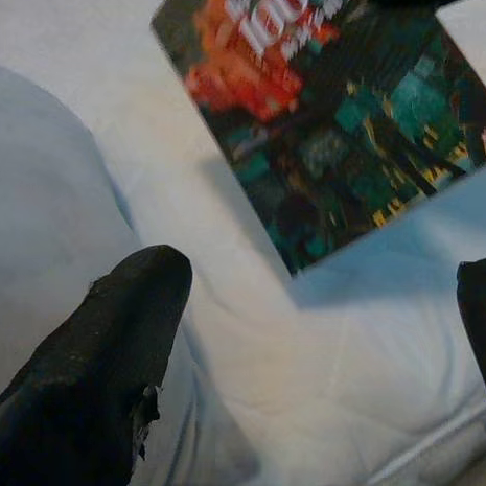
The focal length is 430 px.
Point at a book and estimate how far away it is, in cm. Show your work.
Location: (346, 110)
Endpoints: (216, 141), (435, 17)
Size in pixels = √((435 - 216)² + (141 - 17)²) = 252 px
Physical size ≈ 14.7 cm
Distance = focal length × physical size / size in pixels = 430 × 14.7 / 252 = 25.1 cm
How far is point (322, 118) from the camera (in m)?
0.238
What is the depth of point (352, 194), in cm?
23.8
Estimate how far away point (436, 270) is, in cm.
31.1
